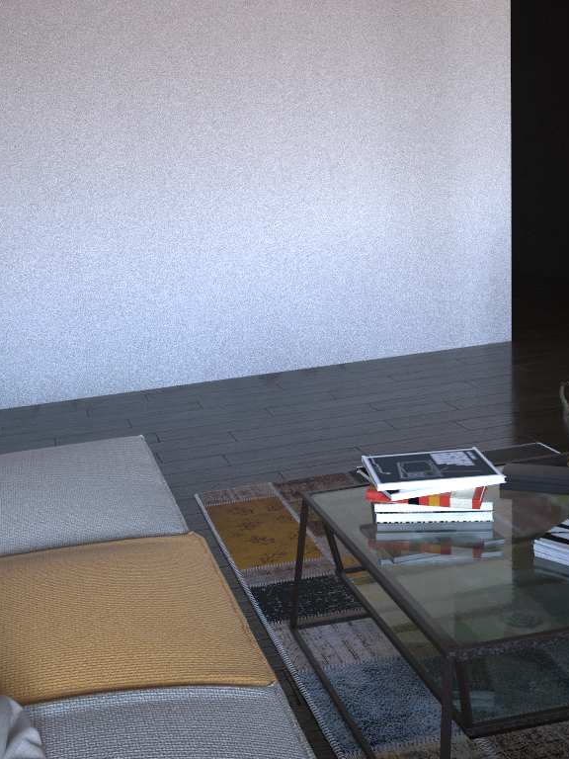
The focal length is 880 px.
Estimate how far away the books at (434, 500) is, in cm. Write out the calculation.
Edge pixels: (366, 496), (484, 498)
Physical span ≈ 26.7 cm
Span in the image = sqrt((484 - 366)^2 + (498 - 496)^2) = 118 px
Depth = focal length * physical span / span in the image = 880 * 26.7 / 118 = 199.1 cm
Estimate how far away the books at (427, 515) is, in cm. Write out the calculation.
Edge pixels: (375, 519), (493, 515)
Physical span ≈ 26.9 cm
Span in the image = sqrt((493 - 375)^2 + (519 - 515)^2) = 118 px
Depth = focal length * physical span / span in the image = 880 * 26.9 / 118 = 200.6 cm
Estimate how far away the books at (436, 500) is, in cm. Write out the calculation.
Edge pixels: (366, 500), (490, 501)
Physical span ≈ 28.3 cm
Span in the image = sqrt((490 - 366)^2 + (501 - 500)^2) = 124 px
Depth = focal length * physical span / span in the image = 880 * 28.3 / 124 = 200.8 cm
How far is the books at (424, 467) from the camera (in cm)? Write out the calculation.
Edge pixels: (370, 475), (492, 465)
Physical span ≈ 27.9 cm
Span in the image = sqrt((492 - 370)^2 + (475 - 465)^2) = 122 px
Depth = focal length * physical span / span in the image = 880 * 27.9 / 122 = 201.2 cm
